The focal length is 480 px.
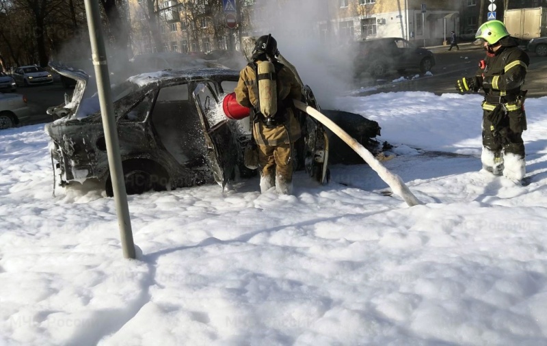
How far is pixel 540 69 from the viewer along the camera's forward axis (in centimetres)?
1948

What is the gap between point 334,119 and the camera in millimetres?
6633

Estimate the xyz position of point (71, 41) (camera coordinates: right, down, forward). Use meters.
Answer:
(-10.51, -6.85, 25.14)

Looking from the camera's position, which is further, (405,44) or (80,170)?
(405,44)

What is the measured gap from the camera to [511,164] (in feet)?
18.2

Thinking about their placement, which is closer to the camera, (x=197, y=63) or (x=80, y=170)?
(x=80, y=170)

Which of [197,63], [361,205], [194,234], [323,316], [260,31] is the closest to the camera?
[323,316]

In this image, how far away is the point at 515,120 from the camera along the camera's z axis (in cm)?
545

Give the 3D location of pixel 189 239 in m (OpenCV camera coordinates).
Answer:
(-0.66, 0.52, 3.79)

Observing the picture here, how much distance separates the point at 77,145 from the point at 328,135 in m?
3.20

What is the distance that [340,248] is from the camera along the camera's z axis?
136 inches

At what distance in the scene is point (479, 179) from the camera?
5.74m

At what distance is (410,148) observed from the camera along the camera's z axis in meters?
7.62

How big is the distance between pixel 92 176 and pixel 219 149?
4.89 feet

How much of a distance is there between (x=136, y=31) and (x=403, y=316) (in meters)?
17.9

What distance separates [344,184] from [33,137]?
24.5ft

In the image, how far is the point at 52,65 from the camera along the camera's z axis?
532 cm

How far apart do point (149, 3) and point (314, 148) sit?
14.0 meters

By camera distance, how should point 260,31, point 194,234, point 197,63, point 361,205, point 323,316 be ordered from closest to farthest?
point 323,316 → point 194,234 → point 361,205 → point 197,63 → point 260,31

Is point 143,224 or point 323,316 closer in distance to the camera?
point 323,316

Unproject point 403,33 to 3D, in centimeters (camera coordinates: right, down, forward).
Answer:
(956, -1032, 3566)

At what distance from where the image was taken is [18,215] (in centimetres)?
484

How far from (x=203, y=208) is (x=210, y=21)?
19278 millimetres
